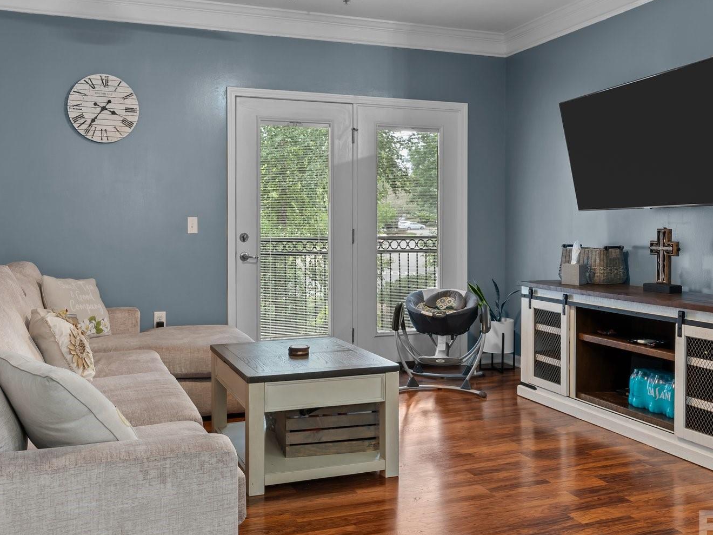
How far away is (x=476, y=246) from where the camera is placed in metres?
5.64

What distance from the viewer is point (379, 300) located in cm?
537

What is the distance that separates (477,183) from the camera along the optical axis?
5.63 m

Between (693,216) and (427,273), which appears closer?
(693,216)

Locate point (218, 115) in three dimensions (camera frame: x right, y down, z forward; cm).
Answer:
(-94, -104, 481)

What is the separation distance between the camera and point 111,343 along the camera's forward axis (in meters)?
3.95

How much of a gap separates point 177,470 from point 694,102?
3.03m

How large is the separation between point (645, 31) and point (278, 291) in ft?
9.44

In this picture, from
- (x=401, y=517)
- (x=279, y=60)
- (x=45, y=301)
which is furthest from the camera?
(x=279, y=60)

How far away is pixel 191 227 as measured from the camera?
15.7 ft

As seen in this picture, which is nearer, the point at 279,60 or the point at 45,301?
the point at 45,301

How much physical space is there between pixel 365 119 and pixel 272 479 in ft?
10.0

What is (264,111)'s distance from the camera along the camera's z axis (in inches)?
194

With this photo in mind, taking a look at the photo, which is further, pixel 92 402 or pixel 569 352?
pixel 569 352

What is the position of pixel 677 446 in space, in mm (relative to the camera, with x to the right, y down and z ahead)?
(1510, 841, 3483)

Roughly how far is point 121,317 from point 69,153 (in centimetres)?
110

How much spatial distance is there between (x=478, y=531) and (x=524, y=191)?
11.0ft

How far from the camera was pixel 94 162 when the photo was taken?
4515mm

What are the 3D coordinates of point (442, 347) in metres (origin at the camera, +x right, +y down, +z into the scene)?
(0.64, 0.59, 5.37)

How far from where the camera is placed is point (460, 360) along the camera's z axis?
537 cm

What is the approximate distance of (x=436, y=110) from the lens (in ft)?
17.9

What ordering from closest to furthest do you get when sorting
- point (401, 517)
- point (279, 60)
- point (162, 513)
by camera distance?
point (162, 513) → point (401, 517) → point (279, 60)

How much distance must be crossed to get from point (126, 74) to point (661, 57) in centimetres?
329
